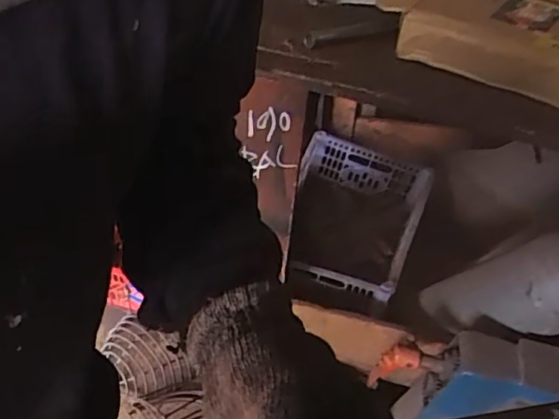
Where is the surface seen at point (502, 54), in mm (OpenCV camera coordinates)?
(319, -220, 892)

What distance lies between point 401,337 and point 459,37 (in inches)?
20.29

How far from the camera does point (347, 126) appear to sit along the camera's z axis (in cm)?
175.2

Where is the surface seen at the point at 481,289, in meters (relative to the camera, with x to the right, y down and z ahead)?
(0.351, 0.144, 1.045)

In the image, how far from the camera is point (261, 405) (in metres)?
0.25

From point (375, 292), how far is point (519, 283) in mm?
329

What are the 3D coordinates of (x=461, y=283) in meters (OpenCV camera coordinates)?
(0.333, 0.140, 1.094)

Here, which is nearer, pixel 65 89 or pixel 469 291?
pixel 65 89

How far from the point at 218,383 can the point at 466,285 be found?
0.87 metres

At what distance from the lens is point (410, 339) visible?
3.408 feet

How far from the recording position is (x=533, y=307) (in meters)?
0.92

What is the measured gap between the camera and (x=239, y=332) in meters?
0.29

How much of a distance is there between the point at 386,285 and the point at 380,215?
1.024 ft

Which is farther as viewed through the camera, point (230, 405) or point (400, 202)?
point (400, 202)

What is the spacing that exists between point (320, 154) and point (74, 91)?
1.38 meters

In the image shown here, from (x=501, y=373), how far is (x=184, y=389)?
653mm

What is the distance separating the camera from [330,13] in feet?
3.61

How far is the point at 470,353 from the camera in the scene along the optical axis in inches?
41.40

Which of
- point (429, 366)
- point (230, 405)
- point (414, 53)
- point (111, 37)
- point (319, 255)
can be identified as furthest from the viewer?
point (319, 255)

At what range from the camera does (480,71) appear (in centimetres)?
89.9

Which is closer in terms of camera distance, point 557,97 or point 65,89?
point 65,89

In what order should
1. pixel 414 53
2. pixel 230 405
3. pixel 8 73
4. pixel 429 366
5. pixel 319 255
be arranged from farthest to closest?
pixel 319 255
pixel 429 366
pixel 414 53
pixel 230 405
pixel 8 73

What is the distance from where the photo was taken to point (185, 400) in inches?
47.82
